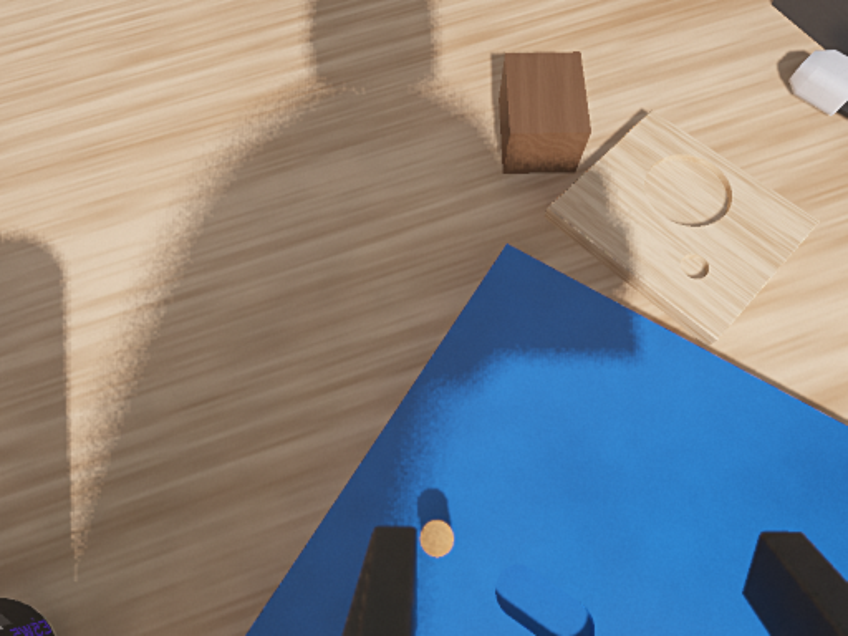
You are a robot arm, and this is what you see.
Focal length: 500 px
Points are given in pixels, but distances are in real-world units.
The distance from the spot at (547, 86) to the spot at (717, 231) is 9 cm.
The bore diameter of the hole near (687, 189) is 3 cm.
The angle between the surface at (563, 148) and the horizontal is 90°.
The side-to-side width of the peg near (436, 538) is 1 cm.
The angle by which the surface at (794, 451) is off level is 0°.
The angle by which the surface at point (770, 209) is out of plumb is 90°.
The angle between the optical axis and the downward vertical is 21°.
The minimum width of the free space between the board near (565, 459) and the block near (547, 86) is 4 cm.
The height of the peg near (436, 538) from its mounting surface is 1 cm.
